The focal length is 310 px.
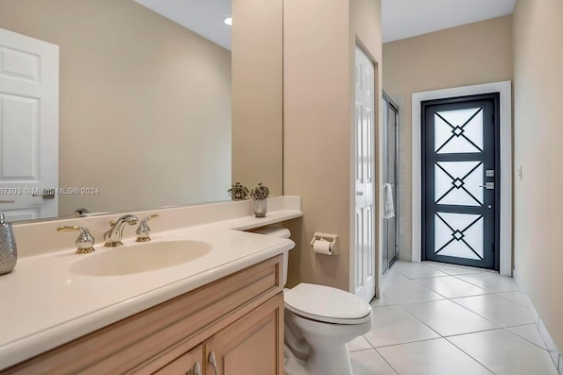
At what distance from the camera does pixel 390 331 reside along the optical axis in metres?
2.09

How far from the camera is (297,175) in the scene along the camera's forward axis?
2.11 metres

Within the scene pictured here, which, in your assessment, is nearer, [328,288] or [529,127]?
[328,288]

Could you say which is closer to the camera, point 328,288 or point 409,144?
point 328,288

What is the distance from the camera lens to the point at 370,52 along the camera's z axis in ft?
7.83

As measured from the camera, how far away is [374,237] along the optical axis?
2.58 m

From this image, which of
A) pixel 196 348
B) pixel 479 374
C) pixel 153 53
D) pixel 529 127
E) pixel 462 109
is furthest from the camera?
pixel 462 109

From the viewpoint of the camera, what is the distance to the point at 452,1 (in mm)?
3034

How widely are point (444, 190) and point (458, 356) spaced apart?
7.65ft

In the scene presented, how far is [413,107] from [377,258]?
208 centimetres

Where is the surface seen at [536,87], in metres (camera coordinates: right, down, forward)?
(1.83, -0.72, 2.23)

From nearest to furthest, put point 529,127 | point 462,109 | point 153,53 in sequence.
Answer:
point 153,53
point 529,127
point 462,109

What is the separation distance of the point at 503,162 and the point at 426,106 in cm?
105

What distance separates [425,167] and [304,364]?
9.67 feet

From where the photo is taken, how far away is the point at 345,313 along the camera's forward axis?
4.67ft

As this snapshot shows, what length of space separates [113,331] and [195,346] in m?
0.25

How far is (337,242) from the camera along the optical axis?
197 centimetres

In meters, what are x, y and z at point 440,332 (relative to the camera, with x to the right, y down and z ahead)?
(1.07, 0.98, 2.06)

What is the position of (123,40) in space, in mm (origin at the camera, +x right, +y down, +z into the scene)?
(-633, -589, 1239)

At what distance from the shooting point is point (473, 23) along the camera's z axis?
3.40 meters

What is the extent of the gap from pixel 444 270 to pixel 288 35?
2.97 metres

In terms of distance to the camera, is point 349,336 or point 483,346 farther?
point 483,346

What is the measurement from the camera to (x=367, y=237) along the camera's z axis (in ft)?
7.88
